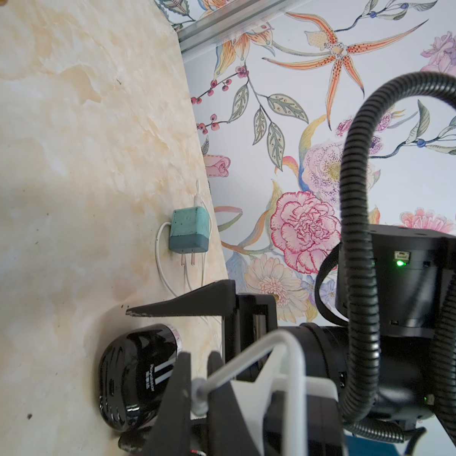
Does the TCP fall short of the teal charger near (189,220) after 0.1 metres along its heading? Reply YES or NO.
YES.
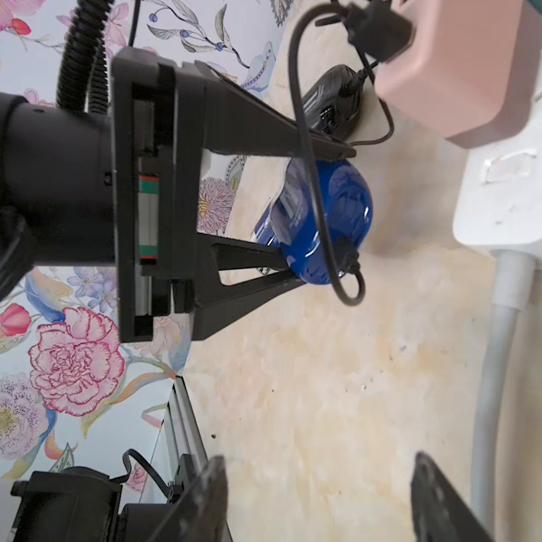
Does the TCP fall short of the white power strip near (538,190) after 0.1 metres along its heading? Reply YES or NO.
NO.
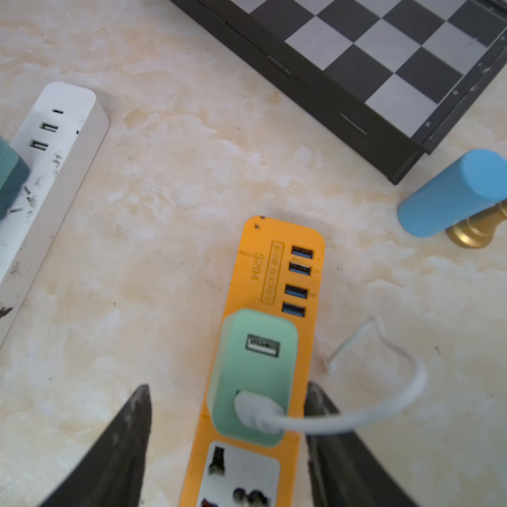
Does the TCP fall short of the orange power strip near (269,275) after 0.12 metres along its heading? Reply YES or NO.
NO.
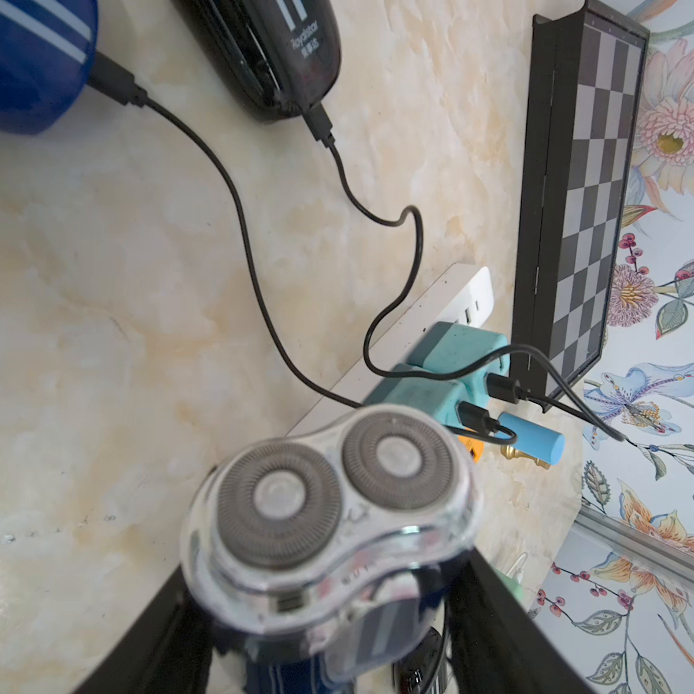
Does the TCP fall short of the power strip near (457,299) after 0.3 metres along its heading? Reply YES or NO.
NO.
